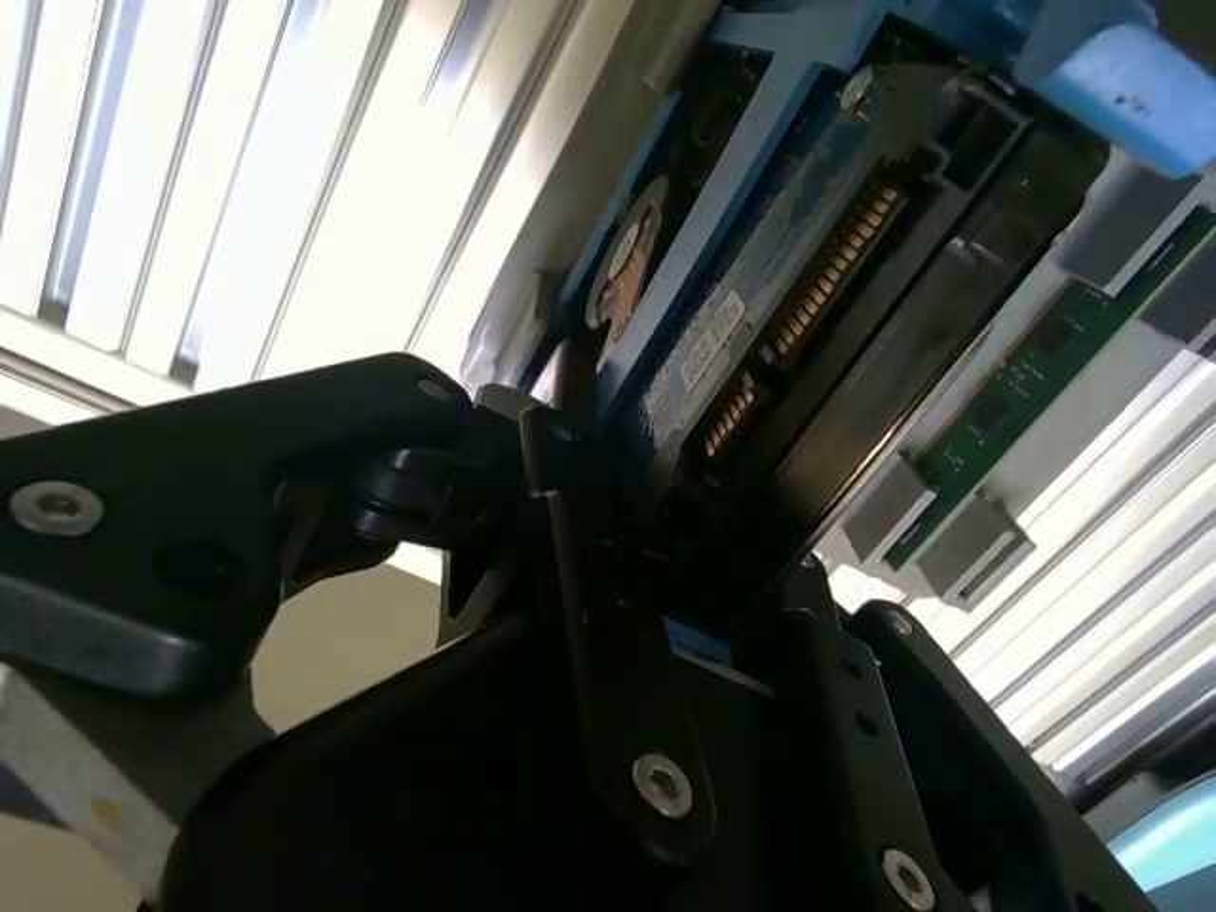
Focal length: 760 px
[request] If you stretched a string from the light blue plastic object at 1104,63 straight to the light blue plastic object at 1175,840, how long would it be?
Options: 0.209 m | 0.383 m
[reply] 0.383 m
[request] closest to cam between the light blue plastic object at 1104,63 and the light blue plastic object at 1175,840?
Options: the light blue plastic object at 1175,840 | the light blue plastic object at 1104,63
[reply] the light blue plastic object at 1104,63
